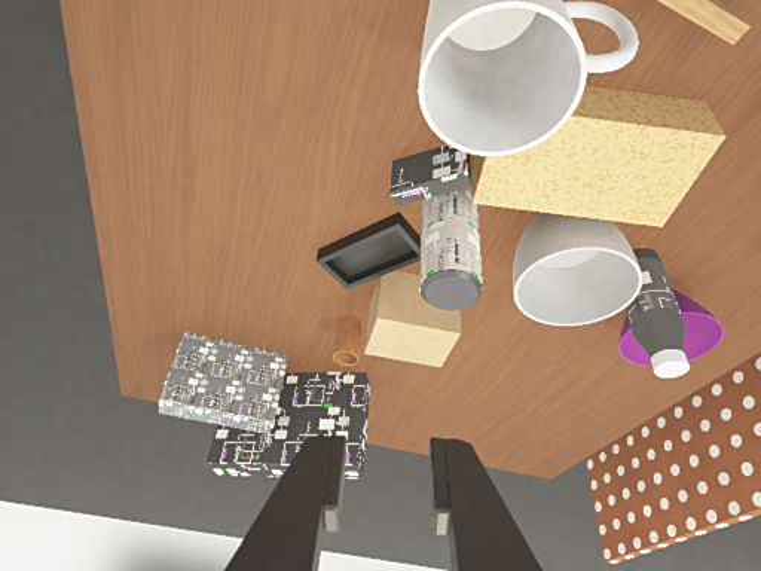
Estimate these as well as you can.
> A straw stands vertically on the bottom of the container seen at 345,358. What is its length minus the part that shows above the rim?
~2.2 in.
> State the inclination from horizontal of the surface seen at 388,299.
~90°.
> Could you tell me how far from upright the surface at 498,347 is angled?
~90°.
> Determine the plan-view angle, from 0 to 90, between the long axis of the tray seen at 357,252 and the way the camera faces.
~52°.
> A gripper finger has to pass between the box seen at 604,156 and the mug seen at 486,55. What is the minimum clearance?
~0.6 in.
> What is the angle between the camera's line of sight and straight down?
~50°.
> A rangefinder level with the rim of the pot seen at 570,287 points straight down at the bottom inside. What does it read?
~2.7 in.
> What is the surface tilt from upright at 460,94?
~3°.
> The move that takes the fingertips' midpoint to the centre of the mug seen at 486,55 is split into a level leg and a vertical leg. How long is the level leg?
~3.3 in.
